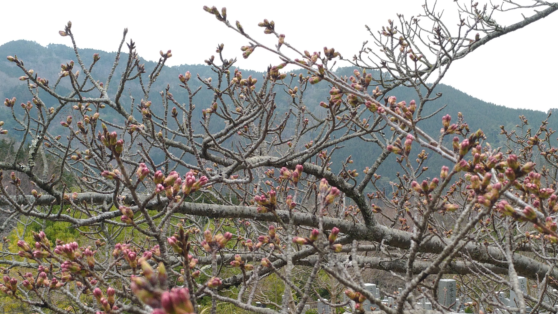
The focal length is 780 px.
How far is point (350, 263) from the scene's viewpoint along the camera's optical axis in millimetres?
4055

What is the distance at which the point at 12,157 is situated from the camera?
601cm

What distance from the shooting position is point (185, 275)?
3.13 meters

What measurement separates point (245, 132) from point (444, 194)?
1.85 meters

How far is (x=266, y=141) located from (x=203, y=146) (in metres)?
3.49

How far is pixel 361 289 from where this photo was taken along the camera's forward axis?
3398mm

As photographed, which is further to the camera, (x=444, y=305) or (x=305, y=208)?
(x=305, y=208)

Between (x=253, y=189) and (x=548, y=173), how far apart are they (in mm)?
5226

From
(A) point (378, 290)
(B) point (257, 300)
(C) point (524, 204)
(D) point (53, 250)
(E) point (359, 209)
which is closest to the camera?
(C) point (524, 204)

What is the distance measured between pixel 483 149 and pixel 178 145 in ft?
6.08

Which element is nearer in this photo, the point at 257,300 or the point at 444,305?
the point at 444,305

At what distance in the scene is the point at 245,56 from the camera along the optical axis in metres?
4.30

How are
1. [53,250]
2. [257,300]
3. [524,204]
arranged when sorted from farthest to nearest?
[257,300] → [53,250] → [524,204]

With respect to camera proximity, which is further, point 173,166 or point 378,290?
point 378,290

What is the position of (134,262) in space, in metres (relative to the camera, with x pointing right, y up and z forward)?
(-0.66, -0.49, 3.61)

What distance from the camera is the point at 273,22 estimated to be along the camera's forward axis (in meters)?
4.32

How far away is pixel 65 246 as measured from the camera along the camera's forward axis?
11.9ft

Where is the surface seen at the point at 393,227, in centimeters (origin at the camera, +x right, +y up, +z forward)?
(82, -51, 559)

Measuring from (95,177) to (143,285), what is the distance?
4368 millimetres

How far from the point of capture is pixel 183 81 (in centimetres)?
599

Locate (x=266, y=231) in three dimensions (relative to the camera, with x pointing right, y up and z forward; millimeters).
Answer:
(-93, -555, 5801)

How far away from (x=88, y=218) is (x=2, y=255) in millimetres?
956

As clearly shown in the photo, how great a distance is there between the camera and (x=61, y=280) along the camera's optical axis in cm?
403
